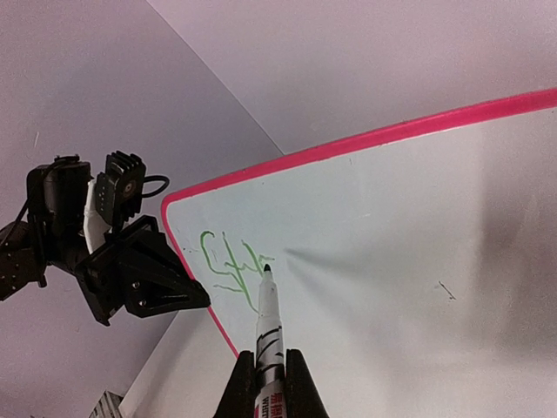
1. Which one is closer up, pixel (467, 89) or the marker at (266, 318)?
It's the marker at (266, 318).
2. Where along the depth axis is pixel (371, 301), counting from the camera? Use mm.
It's roughly 131 mm from the lens.
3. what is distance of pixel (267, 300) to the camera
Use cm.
12.2 cm, roughly.
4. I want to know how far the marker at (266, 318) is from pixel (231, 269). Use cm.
It's about 8.3 cm.
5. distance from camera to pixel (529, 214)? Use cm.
It's 7.4 cm away.
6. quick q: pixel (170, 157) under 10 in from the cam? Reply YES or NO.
NO
